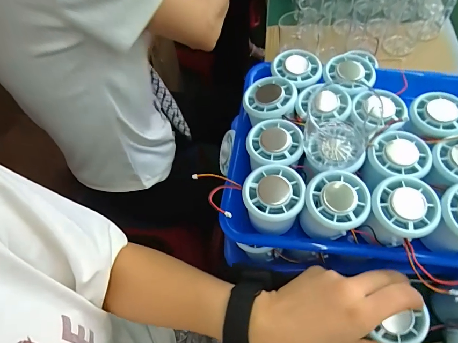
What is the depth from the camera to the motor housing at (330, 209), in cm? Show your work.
Edge pixels: (301, 210), (370, 210)
Physical size parallel to the image plane ≈ 6.5 cm
Size in the image = 370 − 301 = 69 px
Focal length ≈ 310 px
Depth = focal length × physical size ÷ size in the image = 310 × 6.5 ÷ 69 = 29.2 cm
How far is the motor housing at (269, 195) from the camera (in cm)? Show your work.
Edge pixels: (274, 164), (274, 234)
Physical size parallel to the image plane ≈ 6.7 cm
Size in the image = 234 − 164 = 70 px
Depth = focal length × physical size ÷ size in the image = 310 × 6.7 ÷ 70 = 29.7 cm
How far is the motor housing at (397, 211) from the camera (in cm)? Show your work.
Edge pixels: (362, 224), (438, 224)
Physical size parallel to the image plane ≈ 6.9 cm
Size in the image = 438 − 362 = 76 px
Depth = focal length × physical size ÷ size in the image = 310 × 6.9 ÷ 76 = 28.1 cm
